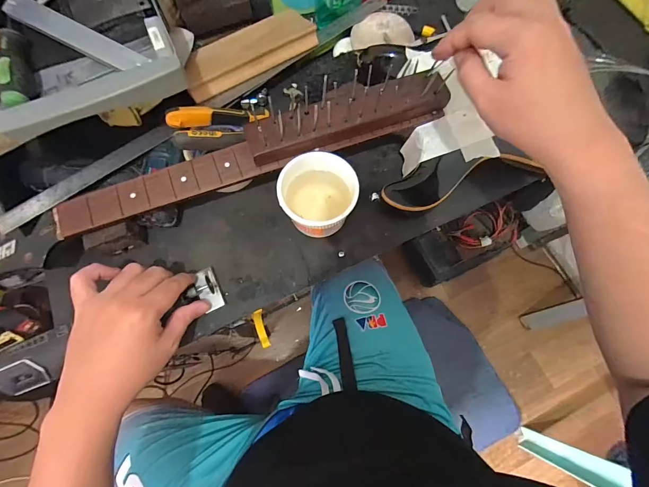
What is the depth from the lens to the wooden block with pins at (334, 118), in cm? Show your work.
Edges: (245, 137), (441, 78)
Actual size across the view: about 25.0 cm
Apparent size = sqrt((441 - 245)^2 + (137 - 78)^2) = 205 px
Focal length: about 330 px
Distance from the camera = focal length * actual size / apparent size = 330 * 25.0 / 205 = 40.2 cm
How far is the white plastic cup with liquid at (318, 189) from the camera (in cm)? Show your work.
Edges: (317, 151), (317, 238)
Actual size across the view: about 10.9 cm
Apparent size = 238 - 151 = 87 px
Distance from the camera = focal length * actual size / apparent size = 330 * 10.9 / 87 = 41.3 cm
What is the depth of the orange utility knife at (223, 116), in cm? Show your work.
Edges: (164, 118), (268, 113)
Actual size across the view: about 13.2 cm
Apparent size = sqrt((268 - 164)^2 + (118 - 113)^2) = 104 px
Distance from the camera = focal length * actual size / apparent size = 330 * 13.2 / 104 = 41.9 cm
